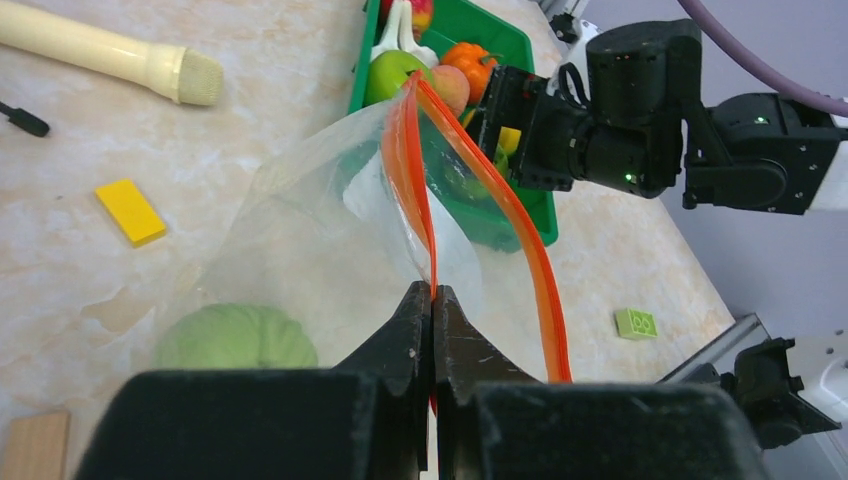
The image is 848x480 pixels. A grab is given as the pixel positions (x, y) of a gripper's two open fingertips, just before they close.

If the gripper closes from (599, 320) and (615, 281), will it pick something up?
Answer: No

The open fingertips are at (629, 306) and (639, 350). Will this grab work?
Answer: Yes

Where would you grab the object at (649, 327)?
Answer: [[627, 300], [638, 356]]

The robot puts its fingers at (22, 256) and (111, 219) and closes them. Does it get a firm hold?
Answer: No

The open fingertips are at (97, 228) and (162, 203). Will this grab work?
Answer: Yes

